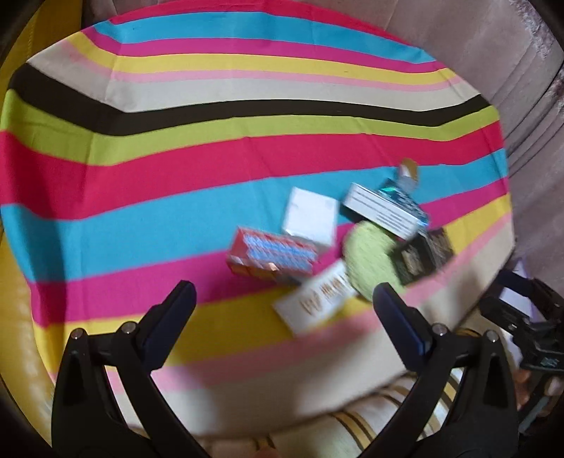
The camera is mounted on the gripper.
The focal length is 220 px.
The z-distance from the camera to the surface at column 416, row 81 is 15.5 inches.
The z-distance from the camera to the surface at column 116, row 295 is 5.3 inches.
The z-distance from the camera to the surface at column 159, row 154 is 8.0 inches.
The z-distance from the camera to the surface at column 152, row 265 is 6.1 inches.
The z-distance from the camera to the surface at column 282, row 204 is 8.1 inches.
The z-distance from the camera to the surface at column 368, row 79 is 14.6 inches.
